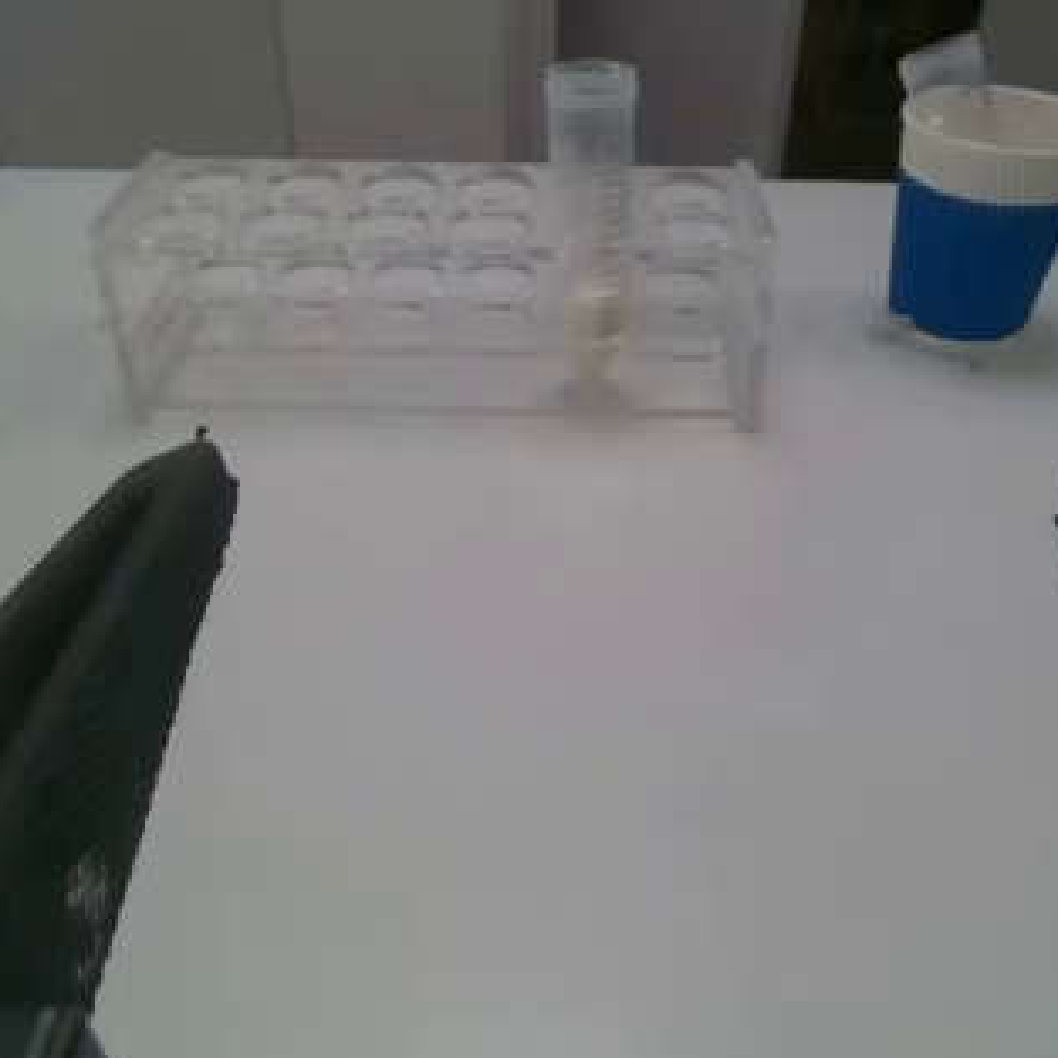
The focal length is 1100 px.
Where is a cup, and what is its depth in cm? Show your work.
Pixel: (1005, 143)
Opposite edges: (988, 346), (1010, 90)
Size in the image = √((1010 - 988)² + (346 - 90)²) = 257 px
Actual size ≈ 10.1 cm
Depth = focal length · actual size / size in the image = 1100 · 10.1 / 257 = 43.2 cm
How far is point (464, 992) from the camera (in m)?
0.244
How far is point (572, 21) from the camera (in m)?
1.200
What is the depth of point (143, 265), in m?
0.400
